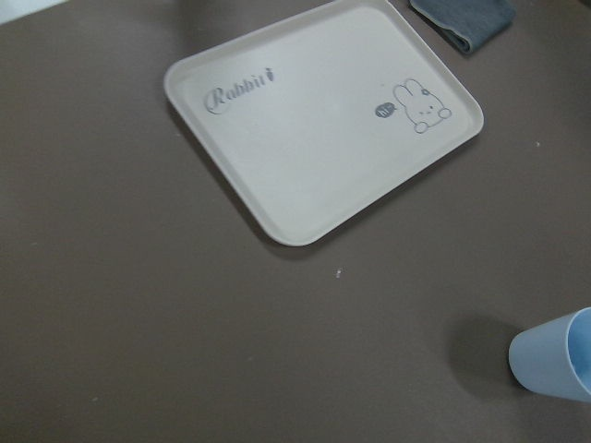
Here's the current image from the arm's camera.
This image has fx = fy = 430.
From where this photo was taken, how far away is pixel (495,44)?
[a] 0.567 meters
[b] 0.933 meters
[a]
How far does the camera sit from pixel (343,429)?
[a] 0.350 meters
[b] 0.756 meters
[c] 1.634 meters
[a]
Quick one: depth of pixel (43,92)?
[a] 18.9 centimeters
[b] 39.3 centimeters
[b]
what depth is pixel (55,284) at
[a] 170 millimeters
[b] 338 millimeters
[b]
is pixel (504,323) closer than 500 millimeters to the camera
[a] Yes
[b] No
[a]
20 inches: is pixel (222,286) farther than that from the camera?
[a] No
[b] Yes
[a]
